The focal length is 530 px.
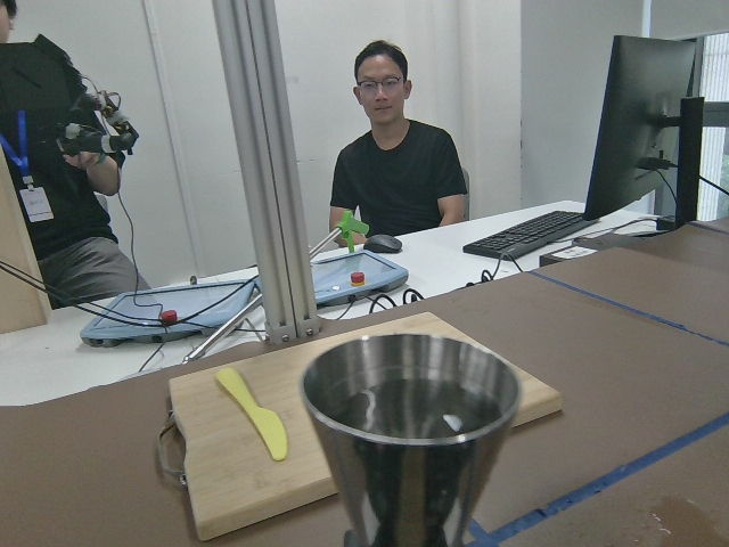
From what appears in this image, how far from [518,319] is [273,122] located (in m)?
0.389

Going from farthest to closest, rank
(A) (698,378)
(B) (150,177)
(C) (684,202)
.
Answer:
(B) (150,177)
(C) (684,202)
(A) (698,378)

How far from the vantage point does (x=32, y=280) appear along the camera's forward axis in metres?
1.093

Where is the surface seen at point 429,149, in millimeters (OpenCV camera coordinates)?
(226, -442, 1851)

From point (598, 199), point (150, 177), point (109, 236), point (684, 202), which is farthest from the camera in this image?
point (150, 177)

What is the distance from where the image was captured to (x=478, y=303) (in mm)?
751

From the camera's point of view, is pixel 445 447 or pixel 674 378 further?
pixel 674 378

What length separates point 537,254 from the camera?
126.1cm

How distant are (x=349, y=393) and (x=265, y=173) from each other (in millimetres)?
500

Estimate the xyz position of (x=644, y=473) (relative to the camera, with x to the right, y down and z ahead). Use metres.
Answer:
(0.214, 0.151, 0.405)

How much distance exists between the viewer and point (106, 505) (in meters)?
0.422

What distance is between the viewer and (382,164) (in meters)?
1.898

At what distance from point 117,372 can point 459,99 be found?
85.74 inches

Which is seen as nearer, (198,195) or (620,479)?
(620,479)

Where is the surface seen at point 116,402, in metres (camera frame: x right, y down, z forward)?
(-0.269, 0.137, 0.573)

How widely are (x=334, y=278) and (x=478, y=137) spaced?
166.4cm

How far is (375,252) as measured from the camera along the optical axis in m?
1.401

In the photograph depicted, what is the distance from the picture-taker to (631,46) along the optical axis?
0.907 metres

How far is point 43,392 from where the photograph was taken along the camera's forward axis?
827 millimetres

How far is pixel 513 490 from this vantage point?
0.399 meters

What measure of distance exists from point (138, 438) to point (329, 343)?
22.5cm

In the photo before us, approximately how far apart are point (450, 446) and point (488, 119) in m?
2.578

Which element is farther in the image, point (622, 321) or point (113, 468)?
point (622, 321)
